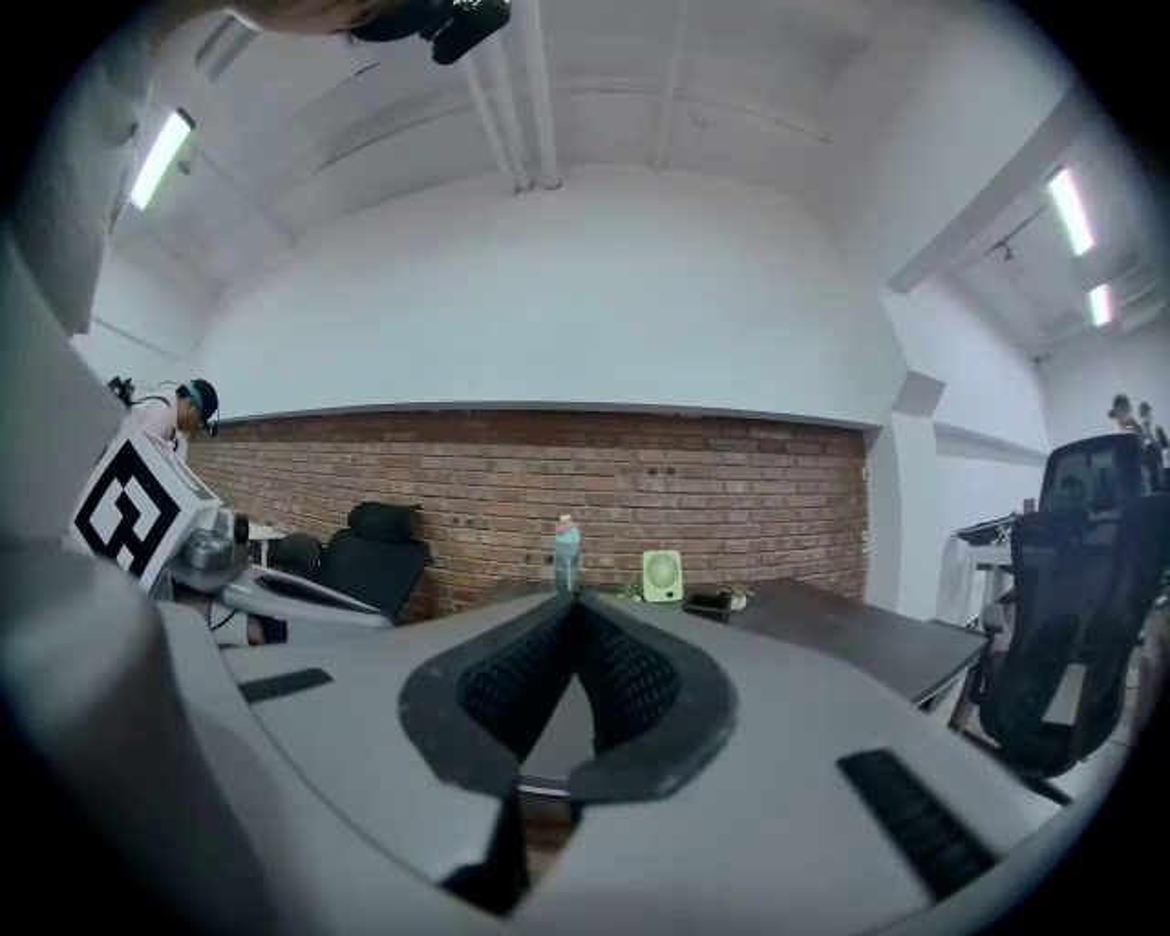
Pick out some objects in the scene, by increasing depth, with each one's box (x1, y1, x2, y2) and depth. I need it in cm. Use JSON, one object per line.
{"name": "clear plastic bottle", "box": [554, 514, 580, 592], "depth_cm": 82.5}
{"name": "black reclining office chair", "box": [314, 503, 430, 622], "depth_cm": 85.6}
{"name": "green square fan", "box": [642, 550, 684, 601], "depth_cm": 85.9}

